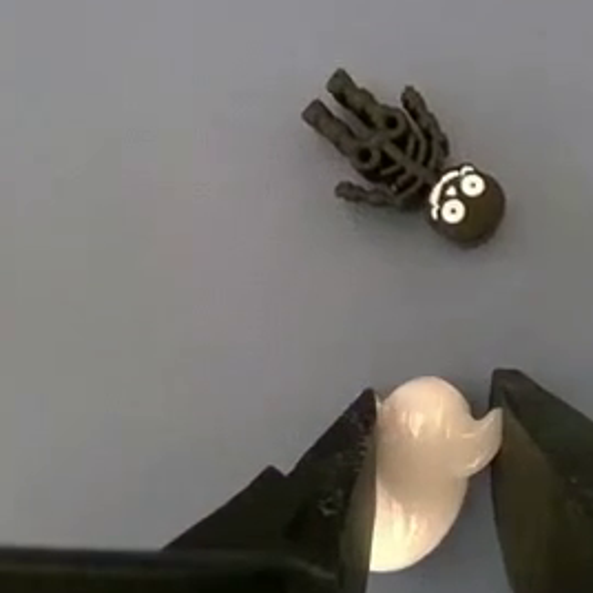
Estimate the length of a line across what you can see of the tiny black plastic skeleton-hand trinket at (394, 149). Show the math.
True size ≈ 3.3 cm
Opposite edges: (303, 114), (503, 192)
Apparent size = √((503 − 303)² + (192 − 114)²) = 215 px
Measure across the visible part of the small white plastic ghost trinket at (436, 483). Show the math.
True size ≈ 2.5 cm
Opposite edges: (433, 550), (441, 380)
Apparent size = √((441 − 433)² + (550 − 380)²) = 170 px
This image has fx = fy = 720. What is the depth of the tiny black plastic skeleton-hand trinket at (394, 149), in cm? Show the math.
Depth = focal length × true size ÷ apparent size = 720 × 3.3 ÷ 215 = 11.1 cm
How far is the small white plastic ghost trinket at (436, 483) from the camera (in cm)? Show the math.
Depth = focal length × true size ÷ apparent size = 720 × 2.5 ÷ 170 = 10.6 cm
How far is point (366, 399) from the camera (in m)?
0.106
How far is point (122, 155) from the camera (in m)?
0.122
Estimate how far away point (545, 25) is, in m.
0.117
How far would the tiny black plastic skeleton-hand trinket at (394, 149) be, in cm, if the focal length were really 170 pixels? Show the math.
Depth = focal length × true size ÷ apparent size = 170 × 3.3 ÷ 215 = 2.6 cm
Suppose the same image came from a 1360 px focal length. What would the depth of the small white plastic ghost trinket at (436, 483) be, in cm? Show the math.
Depth = focal length × true size ÷ apparent size = 1360 × 2.5 ÷ 170 = 20.0 cm
